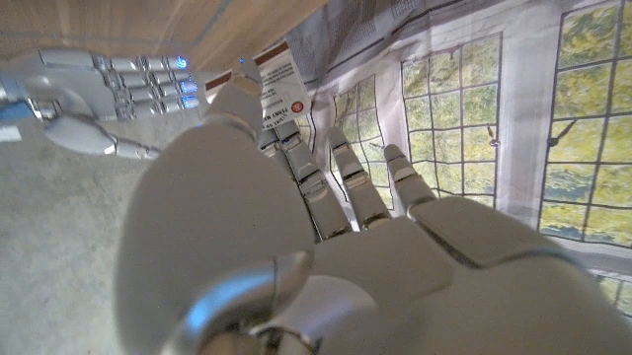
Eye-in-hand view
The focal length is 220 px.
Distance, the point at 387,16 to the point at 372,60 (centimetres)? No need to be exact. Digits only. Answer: 8
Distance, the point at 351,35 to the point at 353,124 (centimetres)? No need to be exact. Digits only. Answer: 20
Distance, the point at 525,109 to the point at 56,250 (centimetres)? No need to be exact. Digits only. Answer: 108
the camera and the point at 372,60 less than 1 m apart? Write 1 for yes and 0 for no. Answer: 1
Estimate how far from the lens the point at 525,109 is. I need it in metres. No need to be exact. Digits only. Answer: 0.37
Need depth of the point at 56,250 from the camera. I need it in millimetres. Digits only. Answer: 579
